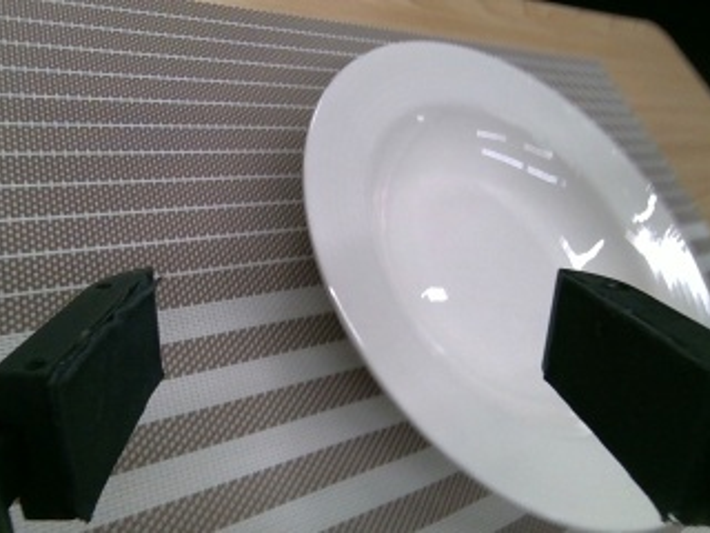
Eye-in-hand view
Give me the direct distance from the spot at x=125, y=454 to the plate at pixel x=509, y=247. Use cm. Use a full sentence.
The actual distance between the spot at x=125, y=454 and the plate at pixel x=509, y=247 is close to 19.1 centimetres.

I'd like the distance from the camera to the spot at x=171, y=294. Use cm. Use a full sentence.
The spot at x=171, y=294 has a depth from the camera of 15.7 centimetres.

